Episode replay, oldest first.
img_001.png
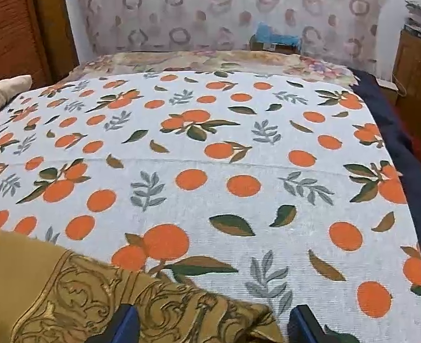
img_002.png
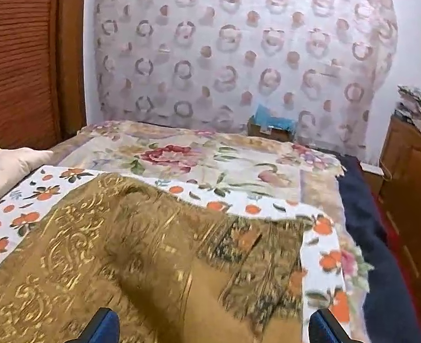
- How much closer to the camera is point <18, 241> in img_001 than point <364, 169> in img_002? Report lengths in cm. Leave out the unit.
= 179.5
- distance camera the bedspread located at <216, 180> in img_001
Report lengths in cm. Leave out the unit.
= 18.9
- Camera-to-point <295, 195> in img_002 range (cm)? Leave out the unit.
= 95.7
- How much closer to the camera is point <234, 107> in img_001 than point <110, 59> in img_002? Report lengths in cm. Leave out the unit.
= 188.2
